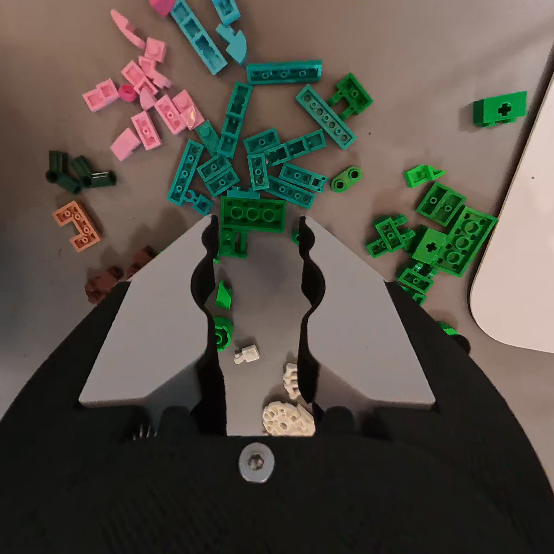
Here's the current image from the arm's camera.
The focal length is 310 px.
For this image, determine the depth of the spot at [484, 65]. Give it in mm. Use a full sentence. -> The distance between the lens and the spot at [484, 65] is 128 mm.
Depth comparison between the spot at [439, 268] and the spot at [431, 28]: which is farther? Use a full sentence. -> Between the spot at [439, 268] and the spot at [431, 28], the more distant from the lens is the spot at [439, 268].
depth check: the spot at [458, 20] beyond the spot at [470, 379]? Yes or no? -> Yes
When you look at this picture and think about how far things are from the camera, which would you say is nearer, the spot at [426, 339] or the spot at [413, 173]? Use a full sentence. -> Of the spot at [426, 339] and the spot at [413, 173], the shallower in depth is the spot at [426, 339].
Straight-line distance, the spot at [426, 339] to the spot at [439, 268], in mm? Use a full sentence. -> A string stretched from the spot at [426, 339] to the spot at [439, 268] would measure 92 mm.
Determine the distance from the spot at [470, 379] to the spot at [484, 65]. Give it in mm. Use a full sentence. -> Going straight from the spot at [470, 379] to the spot at [484, 65] covers 132 mm.
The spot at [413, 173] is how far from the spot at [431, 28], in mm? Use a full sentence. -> The distance from the spot at [431, 28] to the spot at [413, 173] is 59 mm.
